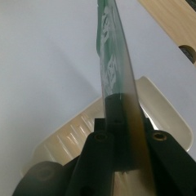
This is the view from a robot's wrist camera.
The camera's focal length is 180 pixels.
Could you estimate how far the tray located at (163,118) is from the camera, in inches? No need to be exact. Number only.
12
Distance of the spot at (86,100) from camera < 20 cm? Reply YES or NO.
NO
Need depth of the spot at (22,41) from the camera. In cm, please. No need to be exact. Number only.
39
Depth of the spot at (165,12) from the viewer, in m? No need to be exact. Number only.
0.39
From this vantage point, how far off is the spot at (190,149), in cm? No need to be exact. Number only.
33
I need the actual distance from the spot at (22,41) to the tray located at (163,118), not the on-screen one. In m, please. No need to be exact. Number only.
0.33
